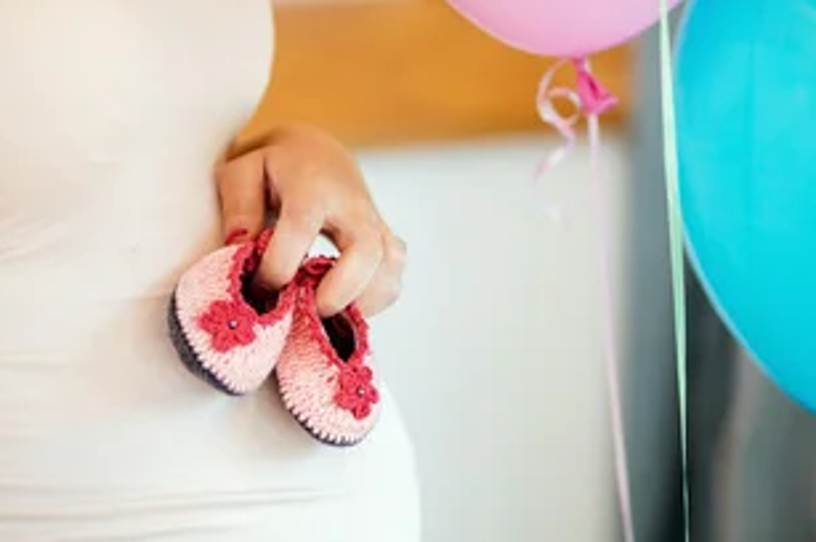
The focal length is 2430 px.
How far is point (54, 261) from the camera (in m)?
1.077
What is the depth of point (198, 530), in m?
1.095
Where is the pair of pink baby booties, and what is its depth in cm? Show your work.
Pixel: (277, 341)
Edges: (184, 274), (378, 415)
Size in pixels = √((378 - 184)² + (415 - 274)²) = 240 px
Real size ≈ 11.0 cm
Distance = focal length × real size / size in pixels = 2430 × 11.0 / 240 = 111.4 cm
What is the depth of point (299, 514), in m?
1.129
